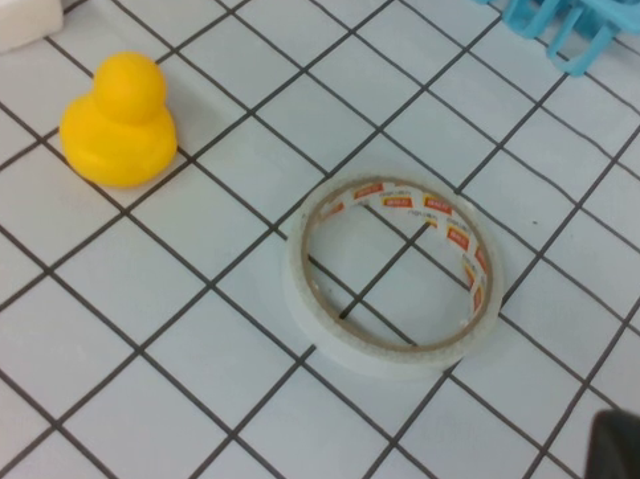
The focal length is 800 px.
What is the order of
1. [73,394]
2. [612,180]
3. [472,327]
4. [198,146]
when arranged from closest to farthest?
[73,394], [472,327], [198,146], [612,180]

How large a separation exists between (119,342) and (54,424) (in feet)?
0.124

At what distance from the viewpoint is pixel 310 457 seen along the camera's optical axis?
30.1cm

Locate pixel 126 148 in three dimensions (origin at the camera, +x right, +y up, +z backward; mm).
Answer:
(-79, 37, -329)

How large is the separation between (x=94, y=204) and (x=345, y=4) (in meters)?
0.178

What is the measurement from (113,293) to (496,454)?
16.5cm

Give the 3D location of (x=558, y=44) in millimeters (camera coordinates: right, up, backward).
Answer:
(128, 105, -434)

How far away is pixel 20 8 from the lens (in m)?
0.345

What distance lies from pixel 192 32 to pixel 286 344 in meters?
0.166

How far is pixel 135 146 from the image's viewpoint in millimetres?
331

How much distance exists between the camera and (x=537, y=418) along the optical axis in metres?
0.332

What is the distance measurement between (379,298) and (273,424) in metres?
0.073

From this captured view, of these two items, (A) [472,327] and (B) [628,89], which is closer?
(A) [472,327]

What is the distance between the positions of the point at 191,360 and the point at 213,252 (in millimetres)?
49

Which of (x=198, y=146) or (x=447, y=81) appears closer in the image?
(x=198, y=146)

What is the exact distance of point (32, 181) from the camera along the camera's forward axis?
1.083ft

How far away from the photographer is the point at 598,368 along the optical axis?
0.351 metres

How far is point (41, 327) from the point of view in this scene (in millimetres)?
302

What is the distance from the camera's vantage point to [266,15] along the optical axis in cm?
40.7

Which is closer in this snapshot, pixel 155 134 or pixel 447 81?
pixel 155 134

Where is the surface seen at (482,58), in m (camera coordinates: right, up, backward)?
(0.087, 0.096, -0.428)

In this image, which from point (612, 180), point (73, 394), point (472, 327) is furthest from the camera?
point (612, 180)

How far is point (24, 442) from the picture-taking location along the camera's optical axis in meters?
0.281
